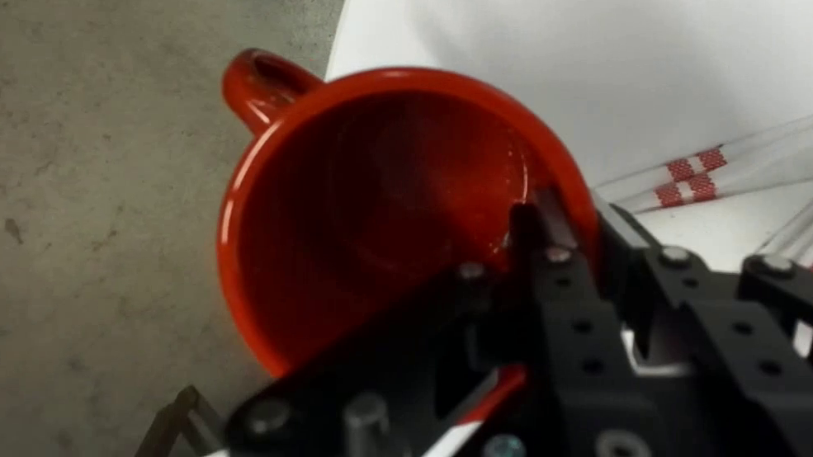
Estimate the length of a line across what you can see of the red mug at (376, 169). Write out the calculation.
True size ≈ 8.2 cm
Edge pixels: (218, 230), (529, 111)
Apparent size = √((529 − 218)² + (230 − 111)²) = 333 px
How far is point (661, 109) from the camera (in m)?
0.275
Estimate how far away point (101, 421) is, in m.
1.307
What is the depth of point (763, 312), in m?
0.102
